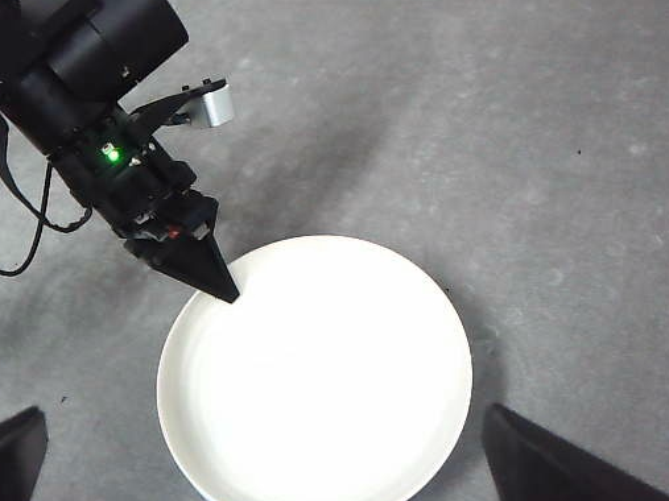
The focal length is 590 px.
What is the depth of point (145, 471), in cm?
42.1
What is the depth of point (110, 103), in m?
0.351
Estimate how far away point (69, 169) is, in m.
0.357
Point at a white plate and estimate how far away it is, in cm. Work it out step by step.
Pixel: (313, 396)
Edges: (193, 483), (437, 288)
Size in pixels = sqrt((437 - 193)**2 + (483 - 288)**2) = 312 px
Actual size ~ 20.3 cm
Depth = focal length * actual size / size in pixels = 590 * 20.3 / 312 = 38.4 cm
